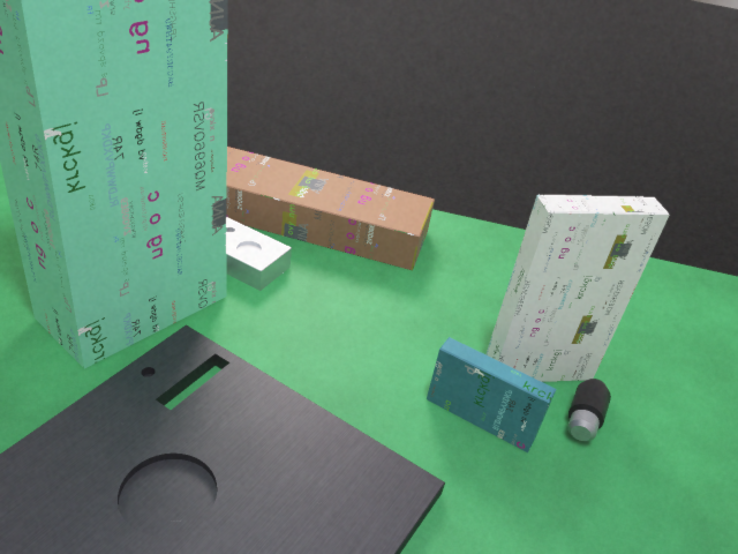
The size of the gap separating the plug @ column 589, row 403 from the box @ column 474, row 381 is 2 cm.
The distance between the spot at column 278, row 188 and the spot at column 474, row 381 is 23 cm.
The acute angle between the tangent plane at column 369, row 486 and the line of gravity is 90 deg.
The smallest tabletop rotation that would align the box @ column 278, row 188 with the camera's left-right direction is 15 deg.
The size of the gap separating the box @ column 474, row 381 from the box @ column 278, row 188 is 12 cm.
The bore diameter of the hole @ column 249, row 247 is 2 cm.
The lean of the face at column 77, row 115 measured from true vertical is 0 deg.
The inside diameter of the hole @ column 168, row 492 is 5 cm.
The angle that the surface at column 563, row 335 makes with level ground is 90 deg.
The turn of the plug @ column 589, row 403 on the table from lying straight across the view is 64 deg.
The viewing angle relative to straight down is 53 deg.
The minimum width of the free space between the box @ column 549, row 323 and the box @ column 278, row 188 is 10 cm.
